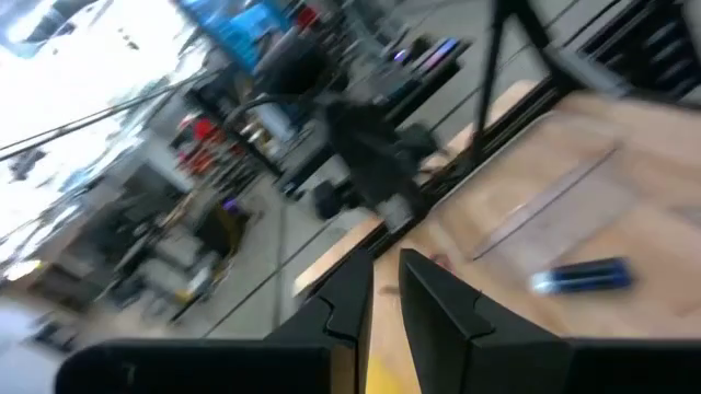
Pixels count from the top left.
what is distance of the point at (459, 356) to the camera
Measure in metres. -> In this image, the depth of the point at (459, 356) is roughly 0.06 m.
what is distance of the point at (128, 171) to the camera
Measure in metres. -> In this image, the depth of the point at (128, 171) is roughly 4.50 m.
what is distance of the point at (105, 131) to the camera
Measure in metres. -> In this image, the depth of the point at (105, 131) is roughly 4.34 m.
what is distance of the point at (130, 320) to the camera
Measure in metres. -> In this image, the depth of the point at (130, 320) is roughly 4.55 m.
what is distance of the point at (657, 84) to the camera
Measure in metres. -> In this image, the depth of the point at (657, 84) is roughly 0.68 m.
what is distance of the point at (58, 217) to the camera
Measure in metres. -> In this image, the depth of the point at (58, 217) is roughly 4.19 m.
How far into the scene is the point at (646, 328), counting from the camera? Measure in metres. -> The camera is separated from the point at (646, 328) by 0.35 m.
